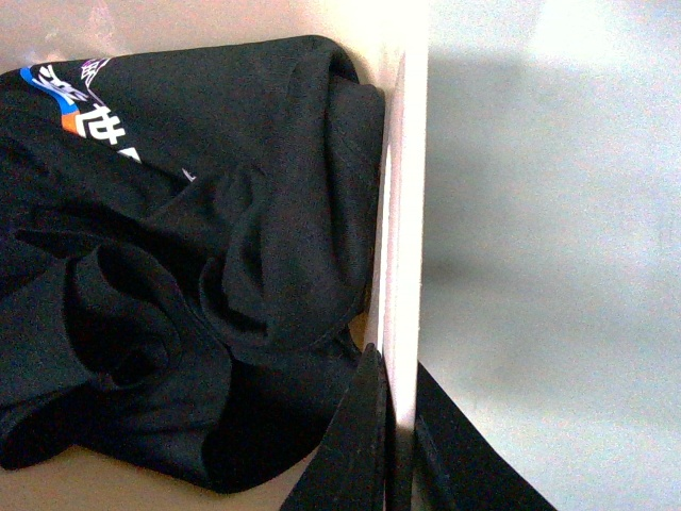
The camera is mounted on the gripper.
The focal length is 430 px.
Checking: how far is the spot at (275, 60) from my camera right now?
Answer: about 18.7 centimetres
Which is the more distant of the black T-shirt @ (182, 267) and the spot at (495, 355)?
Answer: the spot at (495, 355)
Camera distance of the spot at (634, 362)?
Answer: about 32.6 centimetres
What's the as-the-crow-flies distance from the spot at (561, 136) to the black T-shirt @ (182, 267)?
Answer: about 30.9 centimetres
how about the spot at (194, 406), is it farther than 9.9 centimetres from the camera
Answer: yes
